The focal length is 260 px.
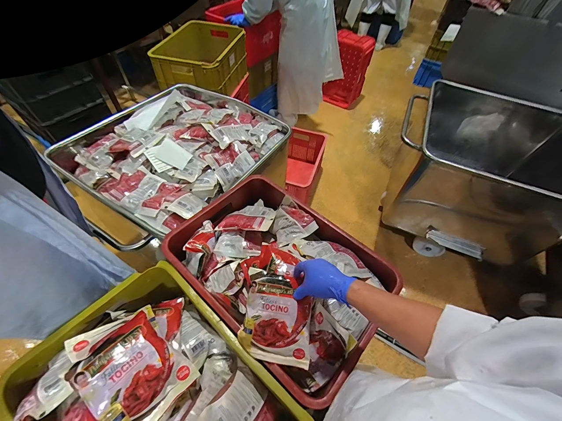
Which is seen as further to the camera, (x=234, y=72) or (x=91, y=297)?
(x=234, y=72)

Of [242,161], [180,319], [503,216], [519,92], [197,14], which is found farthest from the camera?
[197,14]

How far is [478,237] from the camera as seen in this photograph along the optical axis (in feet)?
4.420

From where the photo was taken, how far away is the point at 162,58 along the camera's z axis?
1.182 m

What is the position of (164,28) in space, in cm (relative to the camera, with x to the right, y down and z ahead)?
(-90.0, -140.4, 197.5)

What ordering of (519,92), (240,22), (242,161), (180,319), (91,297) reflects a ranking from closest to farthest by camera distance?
(180,319), (91,297), (242,161), (519,92), (240,22)

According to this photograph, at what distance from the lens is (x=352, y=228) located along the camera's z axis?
1.474 m

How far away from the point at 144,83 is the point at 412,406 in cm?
259.2

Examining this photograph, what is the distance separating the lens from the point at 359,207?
61.83 inches

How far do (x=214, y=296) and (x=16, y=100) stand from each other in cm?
135.7

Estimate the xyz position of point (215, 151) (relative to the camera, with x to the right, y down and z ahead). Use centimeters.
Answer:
(-23.4, -21.0, 91.3)

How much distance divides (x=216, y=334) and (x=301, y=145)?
142.7cm

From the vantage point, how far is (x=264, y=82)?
187.3cm

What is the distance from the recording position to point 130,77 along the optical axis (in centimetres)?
204.5

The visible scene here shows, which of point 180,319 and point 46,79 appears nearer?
point 180,319

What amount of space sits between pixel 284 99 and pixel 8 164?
5.405 ft

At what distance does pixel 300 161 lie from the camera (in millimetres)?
1782

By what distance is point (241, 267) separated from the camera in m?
0.627

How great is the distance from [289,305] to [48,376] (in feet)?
1.512

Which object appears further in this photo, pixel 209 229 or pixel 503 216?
pixel 503 216

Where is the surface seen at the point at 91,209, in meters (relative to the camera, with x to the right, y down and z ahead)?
(-0.790, -0.003, 1.068)

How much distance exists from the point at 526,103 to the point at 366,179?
849 mm

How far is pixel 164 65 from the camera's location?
120.4 centimetres
